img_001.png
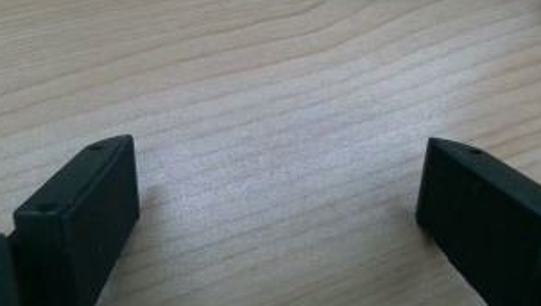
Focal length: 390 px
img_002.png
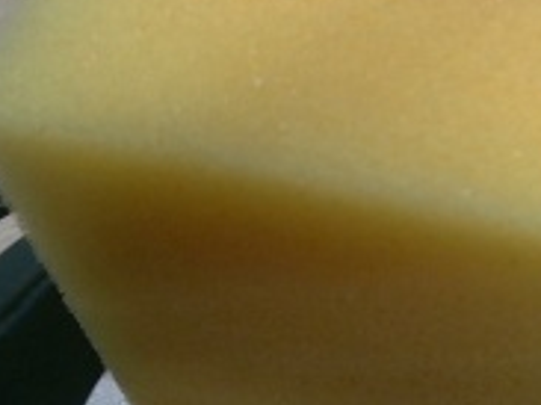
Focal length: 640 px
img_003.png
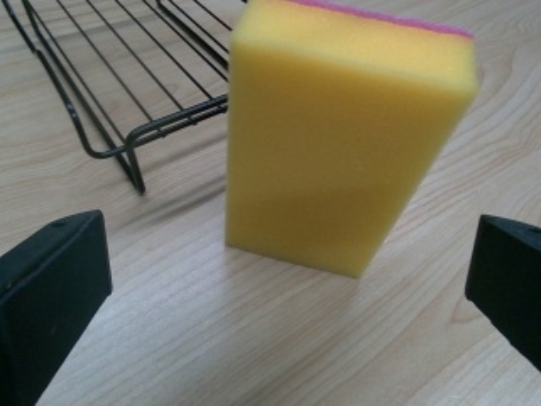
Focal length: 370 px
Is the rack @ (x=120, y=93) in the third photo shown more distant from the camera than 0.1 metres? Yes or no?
yes

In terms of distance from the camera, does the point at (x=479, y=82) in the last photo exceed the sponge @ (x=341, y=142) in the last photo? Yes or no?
yes

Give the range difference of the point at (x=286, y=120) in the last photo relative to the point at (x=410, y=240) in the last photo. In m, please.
Close to -0.082 metres.

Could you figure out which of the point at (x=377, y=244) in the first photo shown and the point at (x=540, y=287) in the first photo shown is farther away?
That would be the point at (x=377, y=244) in the first photo shown.

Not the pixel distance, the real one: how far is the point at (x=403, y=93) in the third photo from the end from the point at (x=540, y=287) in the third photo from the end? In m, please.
It comes to 0.072 metres.

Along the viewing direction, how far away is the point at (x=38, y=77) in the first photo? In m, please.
Close to 0.119 metres.

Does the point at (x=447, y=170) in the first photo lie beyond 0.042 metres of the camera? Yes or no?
yes

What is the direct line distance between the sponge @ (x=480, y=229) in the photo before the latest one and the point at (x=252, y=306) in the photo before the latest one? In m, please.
About 0.022 metres.

